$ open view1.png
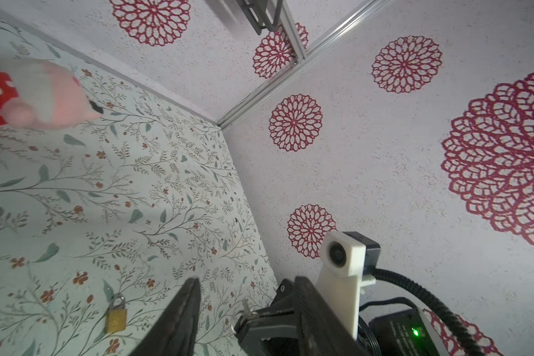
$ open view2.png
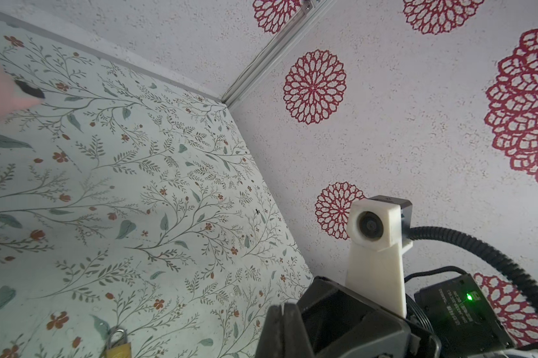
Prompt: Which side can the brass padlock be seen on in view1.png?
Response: left

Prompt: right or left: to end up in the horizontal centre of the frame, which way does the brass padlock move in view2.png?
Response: right

